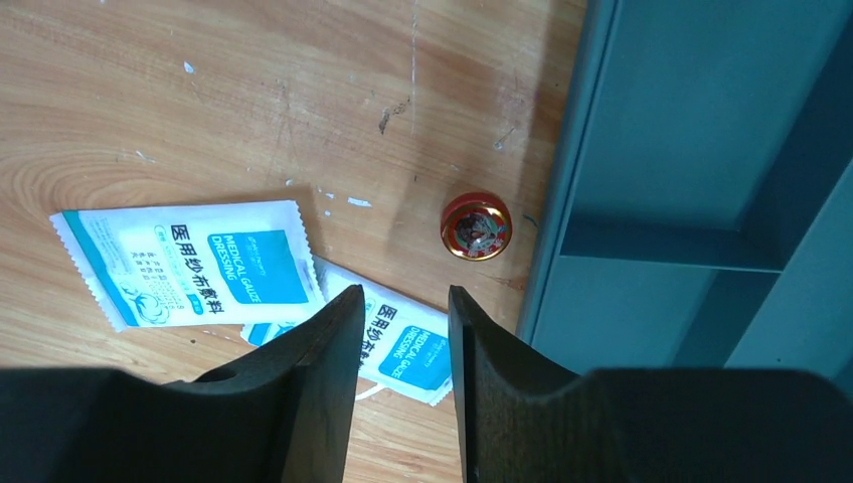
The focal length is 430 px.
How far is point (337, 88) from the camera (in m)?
0.140
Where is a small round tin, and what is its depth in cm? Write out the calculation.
Location: (475, 216)
Endpoints: (441, 226), (511, 226)
Apparent size = 511 - 441 = 70 px
Real size: about 2.5 cm
Depth = focal length * real size / apparent size = 430 * 2.5 / 70 = 15.4 cm
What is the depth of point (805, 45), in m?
0.123
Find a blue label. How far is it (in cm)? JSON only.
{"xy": [415, 362], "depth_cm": 19.9}
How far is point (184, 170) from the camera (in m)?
0.158
